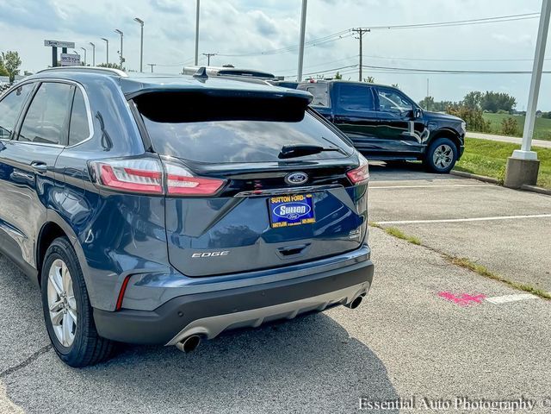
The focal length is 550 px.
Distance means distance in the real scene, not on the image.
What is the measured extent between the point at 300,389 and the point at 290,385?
0.06 m

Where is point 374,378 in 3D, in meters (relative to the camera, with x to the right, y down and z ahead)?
(0.59, 1.03, 3.34)

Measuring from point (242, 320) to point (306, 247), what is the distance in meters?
0.56

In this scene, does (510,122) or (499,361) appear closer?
(499,361)

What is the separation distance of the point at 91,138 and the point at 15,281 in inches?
84.7

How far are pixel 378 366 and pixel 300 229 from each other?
3.50 feet

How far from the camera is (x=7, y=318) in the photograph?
13.0 ft

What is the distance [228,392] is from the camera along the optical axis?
10.2ft

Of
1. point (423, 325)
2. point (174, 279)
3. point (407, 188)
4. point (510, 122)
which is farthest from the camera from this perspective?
point (510, 122)

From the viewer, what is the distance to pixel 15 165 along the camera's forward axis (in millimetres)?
3883

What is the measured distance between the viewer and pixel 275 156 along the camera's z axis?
3.12 metres

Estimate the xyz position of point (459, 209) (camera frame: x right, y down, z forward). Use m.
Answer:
(2.86, 0.03, 8.62)

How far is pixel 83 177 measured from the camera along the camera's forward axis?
118 inches

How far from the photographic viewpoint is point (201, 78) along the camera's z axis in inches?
145

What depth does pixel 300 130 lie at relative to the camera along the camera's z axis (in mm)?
3453

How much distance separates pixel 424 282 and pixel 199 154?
3016 mm

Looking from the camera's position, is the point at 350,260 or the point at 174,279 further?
the point at 350,260

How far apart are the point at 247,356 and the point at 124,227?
4.20 ft

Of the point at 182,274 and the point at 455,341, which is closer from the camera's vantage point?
the point at 182,274

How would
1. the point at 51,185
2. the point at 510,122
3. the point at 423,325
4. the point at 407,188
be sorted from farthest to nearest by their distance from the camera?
the point at 510,122 > the point at 407,188 > the point at 423,325 > the point at 51,185

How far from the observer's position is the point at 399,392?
126 inches

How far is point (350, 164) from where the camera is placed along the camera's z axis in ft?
11.3

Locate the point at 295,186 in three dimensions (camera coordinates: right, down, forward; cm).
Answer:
(11, -11, 309)
